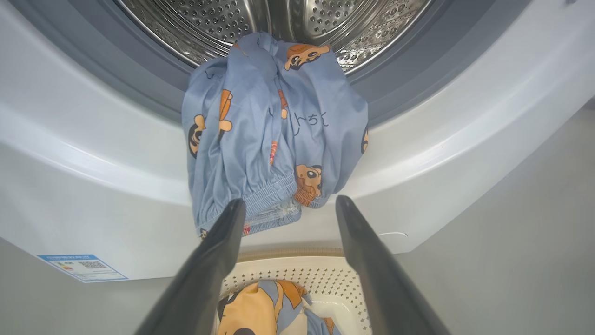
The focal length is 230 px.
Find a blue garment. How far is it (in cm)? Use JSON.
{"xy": [275, 110], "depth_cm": 17.1}
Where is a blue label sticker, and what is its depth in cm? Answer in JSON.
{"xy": [83, 266], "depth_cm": 27.8}
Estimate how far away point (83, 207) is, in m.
0.192
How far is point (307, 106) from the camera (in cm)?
17.6
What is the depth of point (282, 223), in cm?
21.8
